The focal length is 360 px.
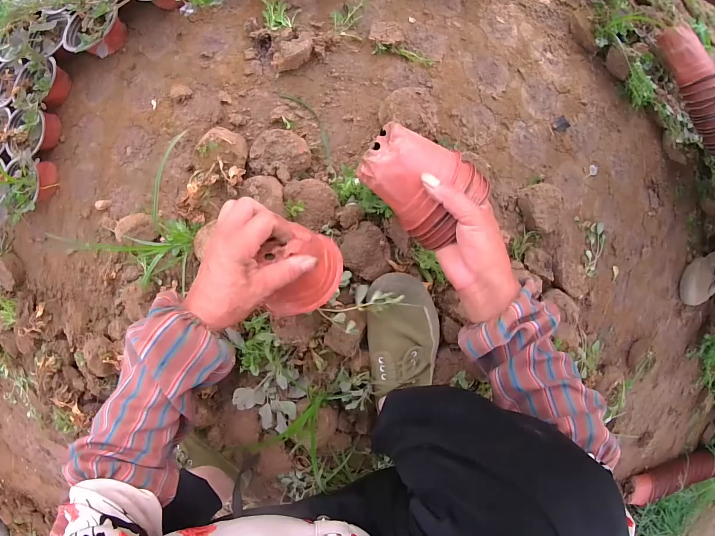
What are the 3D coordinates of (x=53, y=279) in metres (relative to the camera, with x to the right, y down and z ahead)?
(-0.550, 0.001, 0.491)

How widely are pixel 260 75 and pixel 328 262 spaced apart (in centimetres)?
29.4

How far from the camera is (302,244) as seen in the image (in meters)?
0.328

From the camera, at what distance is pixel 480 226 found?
29.6cm

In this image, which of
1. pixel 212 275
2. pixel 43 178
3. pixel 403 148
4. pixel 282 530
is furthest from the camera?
pixel 43 178

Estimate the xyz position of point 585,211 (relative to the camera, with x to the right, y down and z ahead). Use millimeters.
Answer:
(383, -105, 507)

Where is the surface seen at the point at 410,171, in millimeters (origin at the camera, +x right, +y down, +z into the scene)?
(50, -87, 317)

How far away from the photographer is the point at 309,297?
36.6 cm

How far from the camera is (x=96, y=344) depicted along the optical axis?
45.9 centimetres

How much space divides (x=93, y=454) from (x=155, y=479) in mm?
65

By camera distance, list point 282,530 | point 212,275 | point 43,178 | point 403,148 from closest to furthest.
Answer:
point 282,530
point 212,275
point 403,148
point 43,178

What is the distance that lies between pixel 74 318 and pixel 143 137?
0.329 m

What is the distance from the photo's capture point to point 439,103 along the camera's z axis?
18.12 inches

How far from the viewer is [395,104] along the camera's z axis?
415 mm

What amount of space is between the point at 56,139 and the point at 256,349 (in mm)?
498

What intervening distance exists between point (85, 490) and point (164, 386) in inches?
4.92

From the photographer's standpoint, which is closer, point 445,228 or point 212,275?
point 212,275

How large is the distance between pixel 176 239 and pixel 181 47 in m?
0.305

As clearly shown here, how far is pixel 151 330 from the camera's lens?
250 mm

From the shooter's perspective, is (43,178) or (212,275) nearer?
(212,275)

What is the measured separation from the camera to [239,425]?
1.727 ft

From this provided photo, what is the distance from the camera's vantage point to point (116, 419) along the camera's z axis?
0.248 meters

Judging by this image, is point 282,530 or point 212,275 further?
point 212,275
